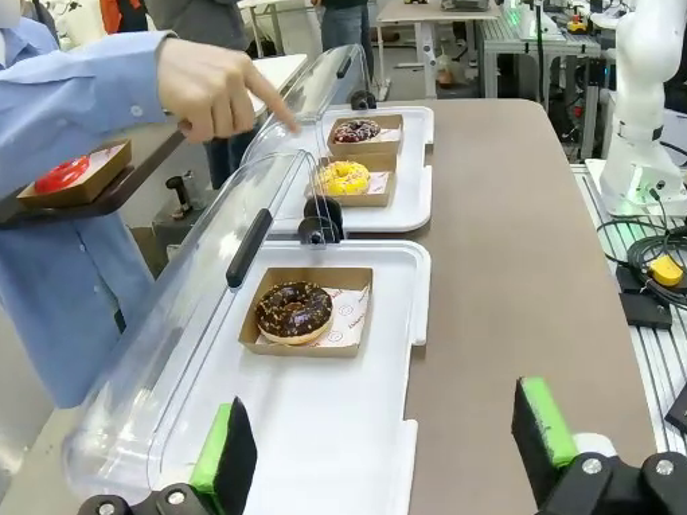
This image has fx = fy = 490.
The distance between the lens and the point at (88, 26) is 487 centimetres.
The distance between the lens and the point at (590, 133) is 241 centimetres.
The distance between the lens and the point at (3, 139) is 34 centimetres.
The distance between the lens and the point at (416, 143) is 91 centimetres.
The distance between the lens and the point at (684, 305) is 67 centimetres.
The distance between the lens and the point at (399, 73) is 417 centimetres.
